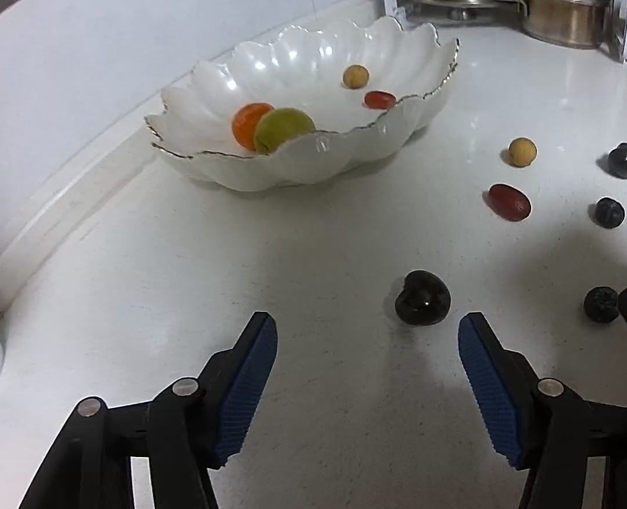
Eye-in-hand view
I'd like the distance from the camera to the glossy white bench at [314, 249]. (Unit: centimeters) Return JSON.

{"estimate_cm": 23.2}

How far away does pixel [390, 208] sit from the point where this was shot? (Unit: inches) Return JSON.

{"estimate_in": 9.4}

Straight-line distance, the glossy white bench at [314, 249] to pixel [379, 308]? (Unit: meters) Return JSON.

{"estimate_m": 0.063}

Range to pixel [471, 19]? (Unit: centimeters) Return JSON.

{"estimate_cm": 48.3}

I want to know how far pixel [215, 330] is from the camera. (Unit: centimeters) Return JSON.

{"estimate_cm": 21.0}

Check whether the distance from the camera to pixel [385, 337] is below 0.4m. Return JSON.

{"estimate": true}

